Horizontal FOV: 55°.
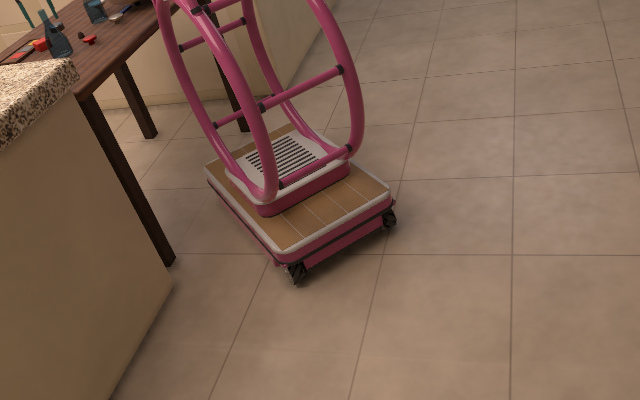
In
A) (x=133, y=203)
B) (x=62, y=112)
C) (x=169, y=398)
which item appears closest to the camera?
(x=62, y=112)

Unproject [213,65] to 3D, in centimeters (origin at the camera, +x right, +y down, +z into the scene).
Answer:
(-60.4, -76.2, 345.7)

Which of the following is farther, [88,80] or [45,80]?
[88,80]

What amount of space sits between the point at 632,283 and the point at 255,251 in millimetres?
1339

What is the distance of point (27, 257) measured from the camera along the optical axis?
1691 mm

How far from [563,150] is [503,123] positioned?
334mm

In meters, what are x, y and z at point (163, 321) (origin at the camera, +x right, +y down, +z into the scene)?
(-0.574, 0.445, 2.236)

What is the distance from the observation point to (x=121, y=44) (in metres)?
2.246

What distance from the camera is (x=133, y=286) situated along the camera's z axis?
213.1 cm

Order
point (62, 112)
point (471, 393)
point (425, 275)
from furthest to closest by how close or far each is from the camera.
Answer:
point (425, 275) → point (62, 112) → point (471, 393)

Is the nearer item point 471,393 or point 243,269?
point 471,393

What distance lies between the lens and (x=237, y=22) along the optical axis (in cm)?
243.7

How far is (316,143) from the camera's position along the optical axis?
244.6 centimetres

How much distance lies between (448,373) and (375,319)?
318 mm

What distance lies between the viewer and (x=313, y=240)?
6.975 feet

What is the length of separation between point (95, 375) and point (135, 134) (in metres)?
1.864

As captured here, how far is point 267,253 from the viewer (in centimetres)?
226.6

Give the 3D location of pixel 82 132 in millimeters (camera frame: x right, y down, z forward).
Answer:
(-744, -211, 1911)

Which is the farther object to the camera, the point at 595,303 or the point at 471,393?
the point at 595,303

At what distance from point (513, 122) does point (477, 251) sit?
838 millimetres

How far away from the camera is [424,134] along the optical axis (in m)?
2.810

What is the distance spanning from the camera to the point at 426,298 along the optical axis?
202.9 centimetres

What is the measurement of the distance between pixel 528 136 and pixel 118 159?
5.492 ft
